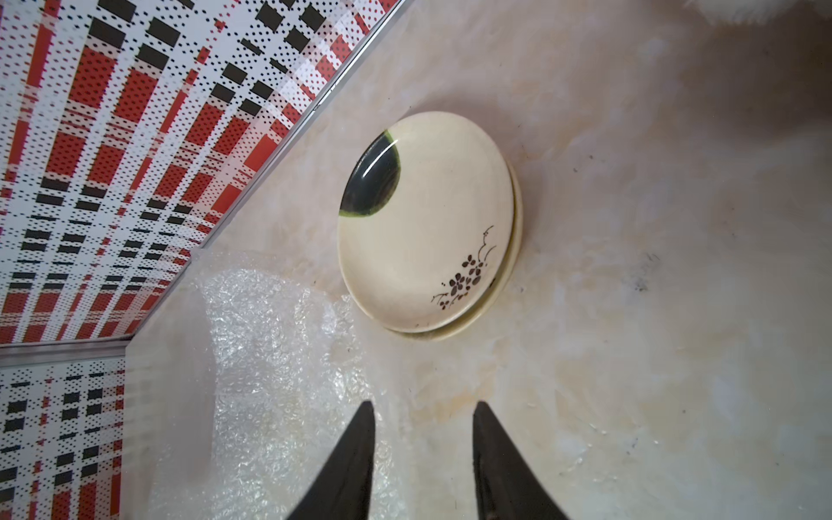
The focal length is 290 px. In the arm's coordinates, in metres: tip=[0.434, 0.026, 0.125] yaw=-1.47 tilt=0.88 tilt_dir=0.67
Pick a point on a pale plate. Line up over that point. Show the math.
Pale plate: pixel (457, 326)
Spot straight below the gripper: (517, 378)
Offset right in the picture ~ -0.033 m
Offset up in the picture ~ 0.030 m
Picture right, in the arm's axes = (cos(yaw), sin(yaw)) = (cos(-1.47), sin(-1.47)) = (0.101, -0.995)
Picture up, in the arm's axes = (-sin(yaw), cos(yaw)) = (0.995, 0.101)
Move = offset right * picture right + offset up * picture up = -0.033 * (0.101, -0.995) + 0.030 * (0.995, 0.101) = (0.027, 0.036) m
Goal = tip + move = (0.434, 0.026) + (0.027, 0.036) = (0.461, 0.062) m
Distance to move = sqrt(0.027**2 + 0.036**2) = 0.045 m
Lined up before moving (within 0.02 m)? 0.045 >= 0.02, so no
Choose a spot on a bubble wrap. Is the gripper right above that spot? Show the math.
Bubble wrap: pixel (293, 387)
Spot straight below the gripper: (517, 378)
Offset right in the picture ~ -0.233 m
Offset up in the picture ~ -0.027 m
Picture right, in the arm's axes = (cos(yaw), sin(yaw)) = (cos(-1.47), sin(-1.47)) = (0.101, -0.995)
Picture up, in the arm's axes = (-sin(yaw), cos(yaw)) = (0.995, 0.101)
Move = offset right * picture right + offset up * picture up = -0.233 * (0.101, -0.995) + (-0.027) * (0.995, 0.101) = (-0.050, 0.229) m
Goal = tip + move = (0.434, 0.026) + (-0.050, 0.229) = (0.384, 0.255) m
Distance to move = sqrt((-0.050)**2 + 0.229**2) = 0.234 m
Lined up (within 0.02 m)? 0.234 >= 0.02, so no
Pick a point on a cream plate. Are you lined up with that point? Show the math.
Cream plate: pixel (426, 219)
Spot straight below the gripper: (517, 378)
Offset right in the picture ~ -0.060 m
Offset up in the picture ~ 0.110 m
Picture right, in the arm's axes = (cos(yaw), sin(yaw)) = (cos(-1.47), sin(-1.47)) = (0.101, -0.995)
Picture up, in the arm's axes = (-sin(yaw), cos(yaw)) = (0.995, 0.101)
Move = offset right * picture right + offset up * picture up = -0.060 * (0.101, -0.995) + 0.110 * (0.995, 0.101) = (0.103, 0.071) m
Goal = tip + move = (0.434, 0.026) + (0.103, 0.071) = (0.537, 0.097) m
Distance to move = sqrt(0.103**2 + 0.071**2) = 0.125 m
Lined up (within 0.02 m)? 0.125 >= 0.02, so no
